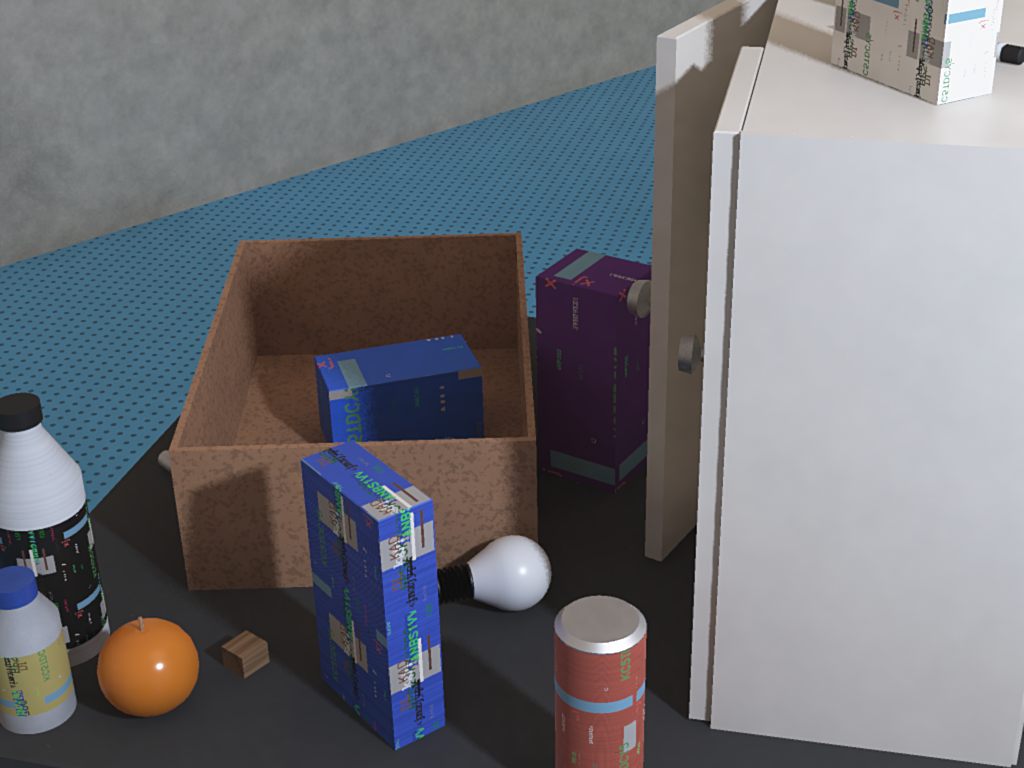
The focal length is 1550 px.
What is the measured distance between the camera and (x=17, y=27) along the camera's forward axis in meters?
3.62

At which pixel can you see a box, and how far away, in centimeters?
(375, 591), 94.2 centimeters

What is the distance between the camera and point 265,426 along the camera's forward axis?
1.36 meters

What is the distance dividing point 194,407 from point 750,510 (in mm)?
456

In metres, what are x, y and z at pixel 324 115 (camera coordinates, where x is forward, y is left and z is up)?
(4.301, 0.520, 0.745)

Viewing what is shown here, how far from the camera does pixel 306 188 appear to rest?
4220 millimetres

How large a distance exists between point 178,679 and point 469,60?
3.77 meters

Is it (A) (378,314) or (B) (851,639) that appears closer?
(B) (851,639)

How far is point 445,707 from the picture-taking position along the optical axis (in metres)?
1.03

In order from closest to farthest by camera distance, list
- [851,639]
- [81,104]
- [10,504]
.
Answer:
1. [851,639]
2. [10,504]
3. [81,104]

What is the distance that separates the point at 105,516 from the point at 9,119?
2688 millimetres

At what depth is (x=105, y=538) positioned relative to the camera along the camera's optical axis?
121.5 centimetres

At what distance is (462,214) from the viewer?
4.03m

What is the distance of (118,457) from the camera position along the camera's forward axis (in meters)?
2.98

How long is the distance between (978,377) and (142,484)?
0.72 metres

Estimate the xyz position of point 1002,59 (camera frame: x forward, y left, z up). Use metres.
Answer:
(0.912, -0.289, 0.191)

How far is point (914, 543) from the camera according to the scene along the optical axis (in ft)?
2.98

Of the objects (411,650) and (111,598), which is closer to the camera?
(411,650)
